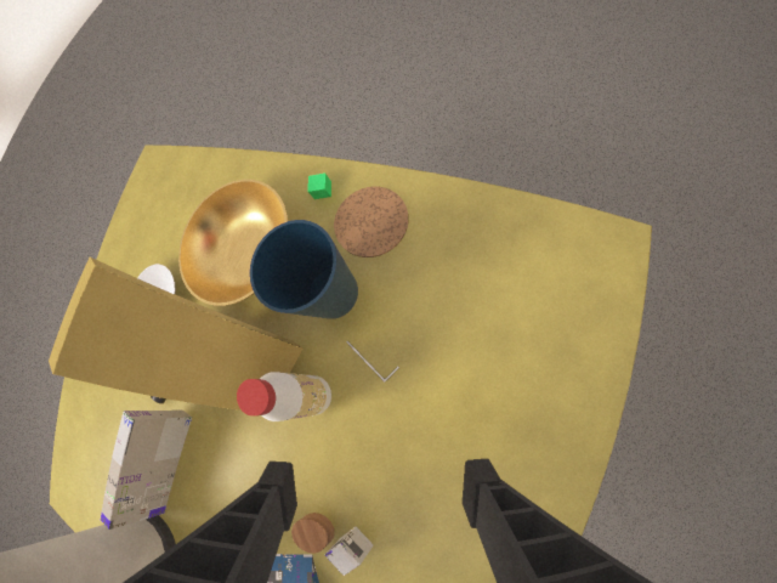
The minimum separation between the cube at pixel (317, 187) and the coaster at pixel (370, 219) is 0.8 inches.
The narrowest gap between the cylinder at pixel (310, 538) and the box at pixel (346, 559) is 0.3 inches.
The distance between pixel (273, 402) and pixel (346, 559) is 6.8 inches.
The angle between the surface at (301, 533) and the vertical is 90°.
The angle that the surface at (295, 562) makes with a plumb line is 61°.
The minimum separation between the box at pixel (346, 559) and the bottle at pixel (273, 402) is 5.1 inches.
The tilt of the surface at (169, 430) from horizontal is 90°.
